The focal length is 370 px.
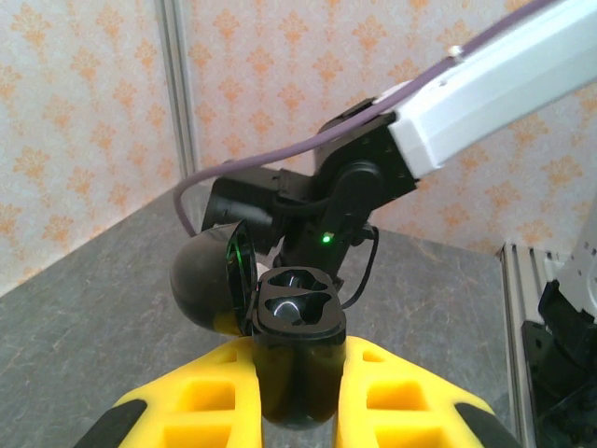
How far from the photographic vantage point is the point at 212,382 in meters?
0.069

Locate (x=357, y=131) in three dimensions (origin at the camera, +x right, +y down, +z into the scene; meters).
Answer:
(0.043, -0.063, 0.248)

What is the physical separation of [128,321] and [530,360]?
542mm

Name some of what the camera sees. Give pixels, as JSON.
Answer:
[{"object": "black charging case", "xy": [297, 322]}]

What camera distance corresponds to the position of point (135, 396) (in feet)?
0.211

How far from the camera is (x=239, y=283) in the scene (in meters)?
0.077

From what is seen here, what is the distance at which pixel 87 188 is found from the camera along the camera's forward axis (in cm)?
67.8

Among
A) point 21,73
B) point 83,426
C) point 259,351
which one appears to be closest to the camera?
point 259,351

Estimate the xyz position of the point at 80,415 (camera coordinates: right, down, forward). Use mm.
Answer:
(-235, 210, 400)

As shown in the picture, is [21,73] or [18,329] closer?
[18,329]

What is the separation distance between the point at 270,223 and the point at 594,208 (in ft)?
0.980

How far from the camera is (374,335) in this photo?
0.507 m

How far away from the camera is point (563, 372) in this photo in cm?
40.4

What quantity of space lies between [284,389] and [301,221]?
22.4 cm

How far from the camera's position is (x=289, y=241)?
0.310 metres

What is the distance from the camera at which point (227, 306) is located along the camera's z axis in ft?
0.230

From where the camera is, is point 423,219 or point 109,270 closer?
point 109,270

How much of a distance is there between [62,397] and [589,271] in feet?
1.864
